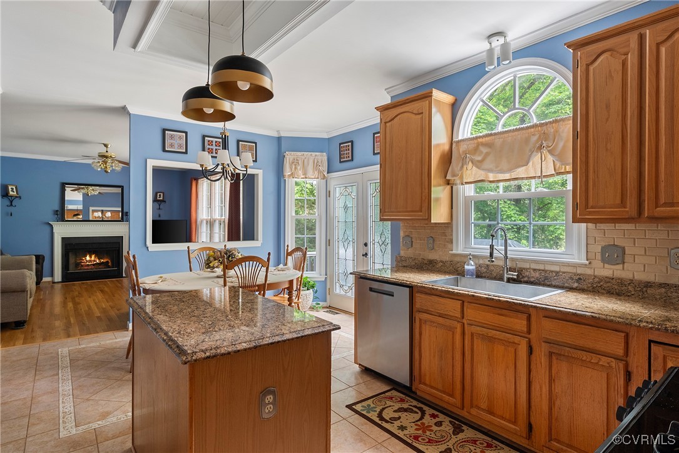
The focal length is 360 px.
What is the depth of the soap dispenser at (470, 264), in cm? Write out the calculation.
Edge pixels: (469, 253), (470, 277)
True size: about 19.0 cm
Size in the image = sqrt((470 - 469)^2 + (277 - 253)^2) = 24 px
Distance = focal length * true size / size in the image = 360 * 19.0 / 24 = 285.0 cm
